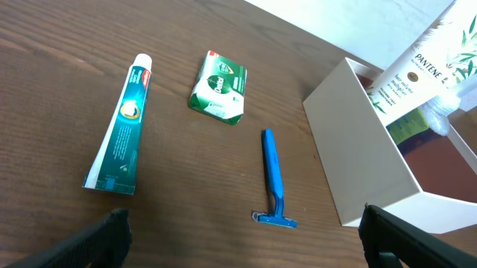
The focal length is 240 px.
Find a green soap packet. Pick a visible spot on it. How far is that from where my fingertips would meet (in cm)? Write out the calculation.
Where the fingertips would meet: at (238, 220), depth ≈ 9.5 cm
Green soap packet: at (218, 99), depth ≈ 25.4 cm
Forward = object depth - fingertip depth = 25.4 - 9.5 = 15.9 cm
Right of the fingertips ≈ -2.3 cm
Down from the fingertips ≈ -7.1 cm
Total distance = sqrt(forward^2 + right^2 + down^2) = sqrt(15.9^2 + (-2.3)^2 + (-7.1)^2) = 17.6 cm
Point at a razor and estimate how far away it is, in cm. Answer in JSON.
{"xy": [273, 219], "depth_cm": 21.7}
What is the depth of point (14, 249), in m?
0.138
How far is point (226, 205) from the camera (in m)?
0.217
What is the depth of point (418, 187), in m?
0.200
